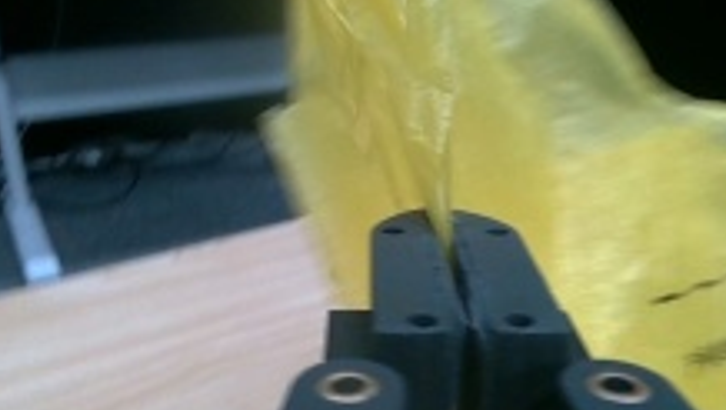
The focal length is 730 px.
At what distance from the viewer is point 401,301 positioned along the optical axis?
87 millimetres

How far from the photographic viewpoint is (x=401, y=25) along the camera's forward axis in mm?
136

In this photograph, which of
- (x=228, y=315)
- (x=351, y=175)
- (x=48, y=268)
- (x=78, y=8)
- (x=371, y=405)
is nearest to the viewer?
(x=371, y=405)

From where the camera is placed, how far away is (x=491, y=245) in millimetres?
107

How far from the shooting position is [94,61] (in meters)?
1.75

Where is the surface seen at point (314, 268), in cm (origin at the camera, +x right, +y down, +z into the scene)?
(-3.1, 4.2, 47.3)

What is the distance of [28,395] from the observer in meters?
0.35

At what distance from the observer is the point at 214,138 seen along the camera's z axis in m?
2.19

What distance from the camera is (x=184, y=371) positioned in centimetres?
37.7

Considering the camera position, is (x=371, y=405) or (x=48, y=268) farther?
(x=48, y=268)

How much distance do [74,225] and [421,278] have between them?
175.7cm

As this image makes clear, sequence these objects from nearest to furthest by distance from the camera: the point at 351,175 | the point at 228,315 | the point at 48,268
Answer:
the point at 351,175, the point at 228,315, the point at 48,268

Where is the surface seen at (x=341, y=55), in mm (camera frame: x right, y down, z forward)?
(-4, -29, 144)

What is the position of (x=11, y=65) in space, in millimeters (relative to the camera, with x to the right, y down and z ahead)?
(-795, -316, 1652)

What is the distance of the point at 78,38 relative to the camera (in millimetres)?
1830

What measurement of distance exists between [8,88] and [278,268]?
4.577 ft

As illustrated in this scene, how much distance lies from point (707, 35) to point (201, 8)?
1212 mm

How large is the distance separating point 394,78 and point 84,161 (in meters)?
2.03

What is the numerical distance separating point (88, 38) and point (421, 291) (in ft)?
6.33

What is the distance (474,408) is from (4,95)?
173.4 centimetres

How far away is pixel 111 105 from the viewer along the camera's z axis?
1759mm

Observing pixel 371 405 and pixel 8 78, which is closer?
pixel 371 405

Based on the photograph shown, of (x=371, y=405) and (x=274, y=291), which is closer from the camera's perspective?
(x=371, y=405)
